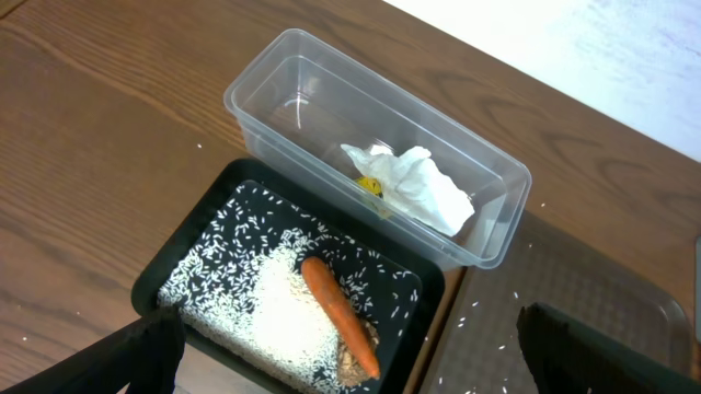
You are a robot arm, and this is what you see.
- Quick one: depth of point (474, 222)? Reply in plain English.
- The distance between the lens and point (474, 222) is 0.443 metres.
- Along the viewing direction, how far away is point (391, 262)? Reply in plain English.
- The camera sees point (391, 262) at a depth of 0.418 metres.
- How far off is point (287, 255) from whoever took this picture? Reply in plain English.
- Point (287, 255) sits 0.398 metres from the camera.
